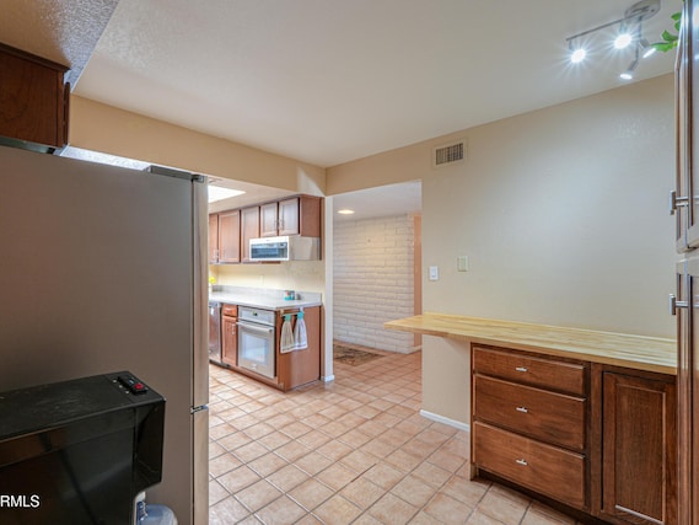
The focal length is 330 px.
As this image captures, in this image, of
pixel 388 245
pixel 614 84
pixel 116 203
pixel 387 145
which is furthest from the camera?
pixel 388 245

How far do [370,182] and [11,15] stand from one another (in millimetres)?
2732

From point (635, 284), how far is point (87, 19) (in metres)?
2.94

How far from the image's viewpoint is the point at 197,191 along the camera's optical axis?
1188mm

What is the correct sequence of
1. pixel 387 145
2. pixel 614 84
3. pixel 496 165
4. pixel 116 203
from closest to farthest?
pixel 116 203
pixel 614 84
pixel 496 165
pixel 387 145

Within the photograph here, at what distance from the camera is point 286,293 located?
13.9 feet

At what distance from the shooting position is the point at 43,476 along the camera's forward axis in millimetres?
642

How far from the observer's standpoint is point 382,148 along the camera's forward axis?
319 cm

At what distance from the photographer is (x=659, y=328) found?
1.96 meters

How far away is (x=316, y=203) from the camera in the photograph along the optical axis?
3.84 meters

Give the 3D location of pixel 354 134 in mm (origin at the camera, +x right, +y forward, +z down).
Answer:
(41, 2840, -1115)

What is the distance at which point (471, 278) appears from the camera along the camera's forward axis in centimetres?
269

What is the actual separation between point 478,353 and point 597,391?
1.96ft

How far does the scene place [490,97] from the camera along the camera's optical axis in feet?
7.27

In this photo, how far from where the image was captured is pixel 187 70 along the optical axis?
1855 mm

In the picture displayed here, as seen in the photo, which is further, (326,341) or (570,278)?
(326,341)

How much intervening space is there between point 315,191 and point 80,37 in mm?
2703

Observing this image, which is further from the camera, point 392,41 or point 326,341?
point 326,341

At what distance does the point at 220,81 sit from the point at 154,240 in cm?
138

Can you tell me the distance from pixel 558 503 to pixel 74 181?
2.69 meters

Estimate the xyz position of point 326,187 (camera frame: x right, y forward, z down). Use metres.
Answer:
(-0.28, 3.85, -0.89)

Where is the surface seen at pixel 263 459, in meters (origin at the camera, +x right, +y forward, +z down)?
(-0.60, 2.27, 1.37)

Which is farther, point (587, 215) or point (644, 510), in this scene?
point (587, 215)
